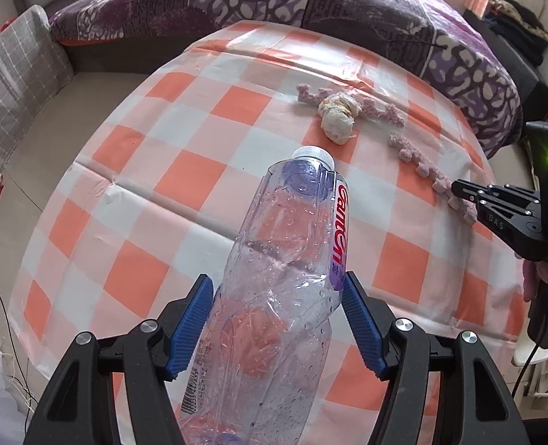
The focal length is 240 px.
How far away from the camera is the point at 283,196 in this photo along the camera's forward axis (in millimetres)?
121

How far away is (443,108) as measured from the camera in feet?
0.98

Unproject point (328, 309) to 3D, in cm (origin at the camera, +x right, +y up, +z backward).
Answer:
(2.3, -3.7, -9.5)

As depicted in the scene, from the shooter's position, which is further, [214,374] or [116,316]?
[116,316]

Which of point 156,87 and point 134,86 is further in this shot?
point 134,86

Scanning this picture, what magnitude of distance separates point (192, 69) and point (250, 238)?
0.30 metres

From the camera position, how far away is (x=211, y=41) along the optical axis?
1.017ft

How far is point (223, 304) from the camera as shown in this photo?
0.312 feet

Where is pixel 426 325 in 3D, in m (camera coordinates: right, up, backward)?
(0.147, -0.101, -0.184)

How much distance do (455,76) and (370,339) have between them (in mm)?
527

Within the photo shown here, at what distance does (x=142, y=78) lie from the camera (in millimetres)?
658

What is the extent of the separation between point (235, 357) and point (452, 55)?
0.57 metres

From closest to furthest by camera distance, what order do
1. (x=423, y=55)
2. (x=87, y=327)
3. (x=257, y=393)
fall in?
1. (x=257, y=393)
2. (x=87, y=327)
3. (x=423, y=55)

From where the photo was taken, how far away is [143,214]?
8.15 inches

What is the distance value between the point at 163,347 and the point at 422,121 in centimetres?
36.2

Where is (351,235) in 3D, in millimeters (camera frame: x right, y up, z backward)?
(71, -12, -212)

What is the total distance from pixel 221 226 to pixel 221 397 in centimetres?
15.0

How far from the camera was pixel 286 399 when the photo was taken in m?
0.08

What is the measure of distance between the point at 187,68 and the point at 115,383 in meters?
0.39

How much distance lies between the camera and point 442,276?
20.1 cm

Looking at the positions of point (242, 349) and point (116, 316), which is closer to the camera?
point (242, 349)

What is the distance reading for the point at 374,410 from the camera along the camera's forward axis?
6.05 inches

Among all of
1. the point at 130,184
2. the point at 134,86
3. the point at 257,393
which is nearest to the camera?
the point at 257,393
